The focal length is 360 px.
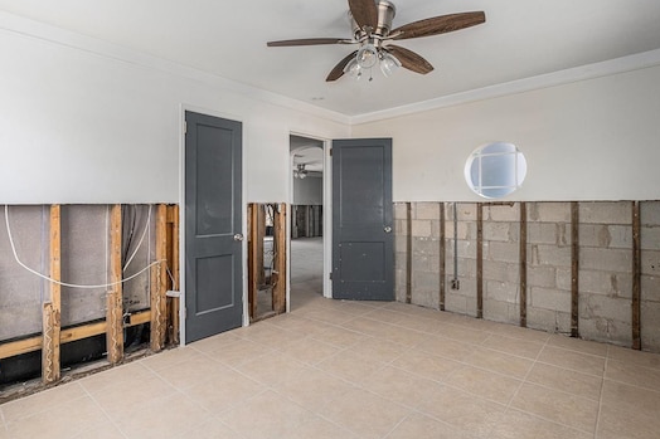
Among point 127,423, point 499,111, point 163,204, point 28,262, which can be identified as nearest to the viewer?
point 127,423

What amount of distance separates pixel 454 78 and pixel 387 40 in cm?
164

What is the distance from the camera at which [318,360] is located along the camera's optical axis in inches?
124

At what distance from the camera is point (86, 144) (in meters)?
2.78

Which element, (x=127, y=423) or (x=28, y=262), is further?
(x=28, y=262)

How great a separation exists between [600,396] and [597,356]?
0.85 meters

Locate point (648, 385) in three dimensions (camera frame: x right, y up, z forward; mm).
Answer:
(2378, -1241, 2856)

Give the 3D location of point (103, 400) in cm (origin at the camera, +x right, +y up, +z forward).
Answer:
(-158, -126, 245)

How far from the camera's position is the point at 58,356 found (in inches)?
105

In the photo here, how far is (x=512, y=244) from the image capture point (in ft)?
13.8

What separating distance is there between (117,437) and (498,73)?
4.42 m

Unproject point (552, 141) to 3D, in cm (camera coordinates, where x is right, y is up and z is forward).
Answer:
(236, 84, 391)

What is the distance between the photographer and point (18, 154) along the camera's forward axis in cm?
247

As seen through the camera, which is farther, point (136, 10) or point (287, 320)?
point (287, 320)

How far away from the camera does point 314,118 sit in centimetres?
488

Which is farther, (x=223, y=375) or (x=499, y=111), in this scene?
(x=499, y=111)

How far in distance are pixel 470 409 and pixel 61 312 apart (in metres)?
3.14

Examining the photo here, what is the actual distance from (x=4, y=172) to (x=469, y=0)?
3.44 metres

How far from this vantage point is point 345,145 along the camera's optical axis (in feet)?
16.8

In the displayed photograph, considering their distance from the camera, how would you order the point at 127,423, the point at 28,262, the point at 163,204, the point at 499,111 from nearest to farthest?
the point at 127,423 < the point at 28,262 < the point at 163,204 < the point at 499,111

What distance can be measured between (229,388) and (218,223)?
167cm

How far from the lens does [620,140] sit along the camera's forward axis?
355 cm

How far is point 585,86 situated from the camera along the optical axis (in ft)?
12.1
